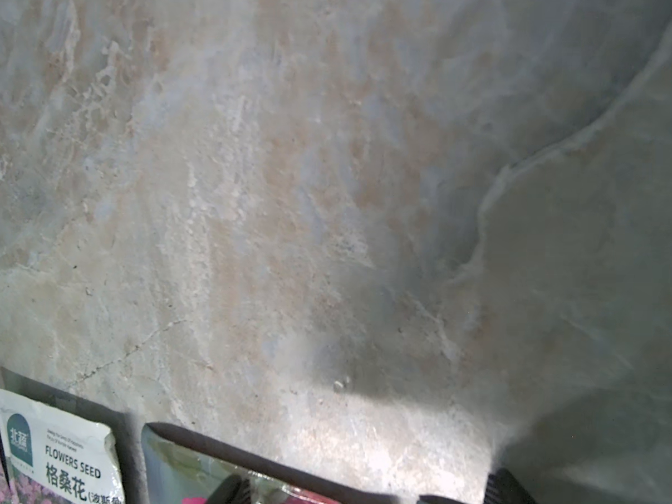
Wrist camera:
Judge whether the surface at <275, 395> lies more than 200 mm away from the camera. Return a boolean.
False

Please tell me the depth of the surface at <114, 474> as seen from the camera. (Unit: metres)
The depth is 0.163 m.

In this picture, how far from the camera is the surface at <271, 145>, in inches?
Maybe 4.4 in.

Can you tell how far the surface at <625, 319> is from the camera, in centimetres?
Maybe 7.5 cm.

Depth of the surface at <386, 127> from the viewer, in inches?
Approximately 3.7 in.

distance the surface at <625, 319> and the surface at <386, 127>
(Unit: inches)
Looks like 2.6 in.

